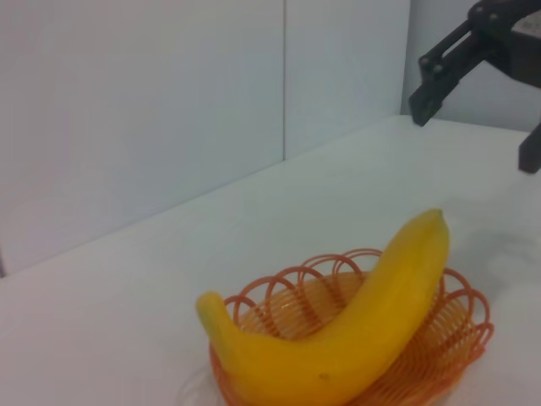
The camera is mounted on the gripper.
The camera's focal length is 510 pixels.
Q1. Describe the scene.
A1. A yellow banana rests in an orange woven basket with a looped rim, on a white surface. Pale wall panels stand behind it, and dark gripper parts show at the upper right.

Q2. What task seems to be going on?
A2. The gripper seems to be either placing a banana in a basket or about to pick it up.

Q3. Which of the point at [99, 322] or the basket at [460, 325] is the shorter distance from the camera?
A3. the basket at [460, 325]

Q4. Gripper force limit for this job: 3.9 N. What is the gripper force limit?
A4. The gripper force limit is 3.9 N.

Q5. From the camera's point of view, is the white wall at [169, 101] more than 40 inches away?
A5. no

